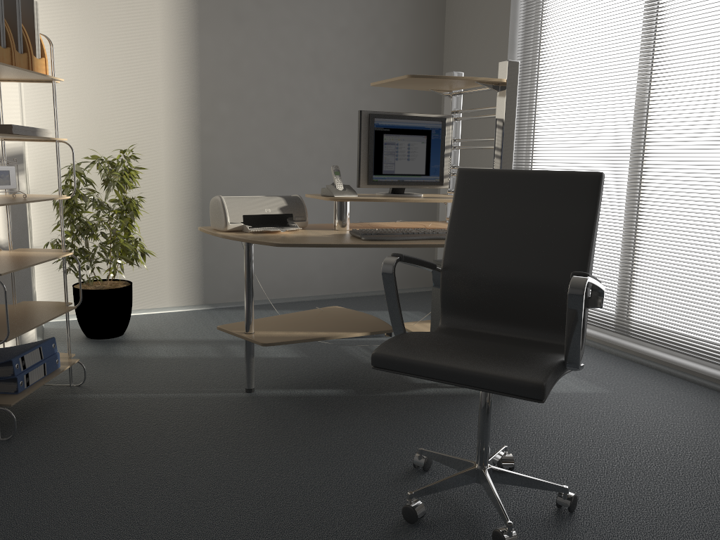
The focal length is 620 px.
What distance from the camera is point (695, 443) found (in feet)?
8.04

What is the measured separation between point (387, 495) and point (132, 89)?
10.4 ft

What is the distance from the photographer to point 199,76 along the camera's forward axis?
4.20 meters

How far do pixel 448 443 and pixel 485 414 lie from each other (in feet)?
1.73

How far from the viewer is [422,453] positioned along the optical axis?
2162mm

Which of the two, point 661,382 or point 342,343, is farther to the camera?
point 342,343

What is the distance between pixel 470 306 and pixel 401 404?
0.83 m

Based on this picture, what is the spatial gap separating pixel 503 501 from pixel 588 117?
2.61 metres

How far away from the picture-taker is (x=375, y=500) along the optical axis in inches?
78.1

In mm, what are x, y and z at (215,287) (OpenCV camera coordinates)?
(-1039, 124, 4485)

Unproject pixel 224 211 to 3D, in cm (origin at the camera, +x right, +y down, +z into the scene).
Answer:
(-61, -26, 281)

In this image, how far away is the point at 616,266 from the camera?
3.66m

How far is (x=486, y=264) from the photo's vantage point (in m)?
2.07

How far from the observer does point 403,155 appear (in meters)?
3.15

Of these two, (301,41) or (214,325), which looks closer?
(214,325)

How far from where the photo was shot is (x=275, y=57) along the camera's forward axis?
4.40m

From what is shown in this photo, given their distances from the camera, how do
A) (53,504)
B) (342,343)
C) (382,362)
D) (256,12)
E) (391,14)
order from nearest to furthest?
(382,362), (53,504), (342,343), (256,12), (391,14)

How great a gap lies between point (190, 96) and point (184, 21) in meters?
0.48

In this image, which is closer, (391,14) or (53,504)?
(53,504)

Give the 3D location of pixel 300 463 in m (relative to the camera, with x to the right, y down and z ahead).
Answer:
(-0.21, 0.69, 2.21)

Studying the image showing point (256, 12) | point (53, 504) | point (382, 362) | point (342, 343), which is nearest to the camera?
point (382, 362)

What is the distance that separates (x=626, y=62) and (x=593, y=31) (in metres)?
0.29

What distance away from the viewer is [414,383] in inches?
120
